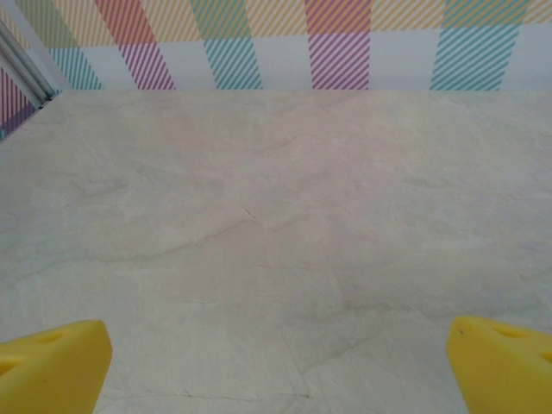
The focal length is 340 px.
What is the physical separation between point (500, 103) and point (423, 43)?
12.6cm

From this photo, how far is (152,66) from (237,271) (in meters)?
0.454

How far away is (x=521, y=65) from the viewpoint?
43.2 centimetres

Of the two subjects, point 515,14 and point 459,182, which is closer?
point 459,182

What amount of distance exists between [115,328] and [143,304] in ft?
0.108

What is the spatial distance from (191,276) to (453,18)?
0.439 metres

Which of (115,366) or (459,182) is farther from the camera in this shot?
(459,182)

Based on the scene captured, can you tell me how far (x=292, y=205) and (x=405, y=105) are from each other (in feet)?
0.743

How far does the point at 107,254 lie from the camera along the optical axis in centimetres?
38.7

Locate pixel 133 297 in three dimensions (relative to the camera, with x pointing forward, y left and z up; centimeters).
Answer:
(34.4, 14.1, -9.1)

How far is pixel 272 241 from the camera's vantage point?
0.357 meters

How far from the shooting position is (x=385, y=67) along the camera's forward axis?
48.6 cm

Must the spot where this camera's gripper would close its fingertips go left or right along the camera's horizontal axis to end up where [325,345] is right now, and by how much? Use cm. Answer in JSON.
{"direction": "right", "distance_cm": 4.3}

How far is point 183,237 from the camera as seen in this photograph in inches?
15.05

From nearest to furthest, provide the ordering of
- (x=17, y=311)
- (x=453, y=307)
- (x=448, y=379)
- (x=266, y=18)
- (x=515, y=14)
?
(x=448, y=379)
(x=453, y=307)
(x=17, y=311)
(x=515, y=14)
(x=266, y=18)

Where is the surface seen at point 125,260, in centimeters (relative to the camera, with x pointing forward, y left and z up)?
(37.7, 16.3, -5.8)

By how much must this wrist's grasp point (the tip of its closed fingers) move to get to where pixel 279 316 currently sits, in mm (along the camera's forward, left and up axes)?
(210, -5, -62)

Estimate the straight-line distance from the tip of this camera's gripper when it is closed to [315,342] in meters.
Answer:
0.208

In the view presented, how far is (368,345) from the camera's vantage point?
273 millimetres

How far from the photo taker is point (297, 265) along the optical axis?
1.094ft

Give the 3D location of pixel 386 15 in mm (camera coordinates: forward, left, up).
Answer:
(436, -149, 250)

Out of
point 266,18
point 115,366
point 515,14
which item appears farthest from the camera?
point 266,18

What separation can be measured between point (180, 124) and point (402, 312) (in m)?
0.419

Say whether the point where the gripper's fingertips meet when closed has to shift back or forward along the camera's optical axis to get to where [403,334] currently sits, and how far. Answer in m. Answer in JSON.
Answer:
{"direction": "forward", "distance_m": 0.181}

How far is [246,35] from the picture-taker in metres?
0.514

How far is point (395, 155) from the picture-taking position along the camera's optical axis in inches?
15.98
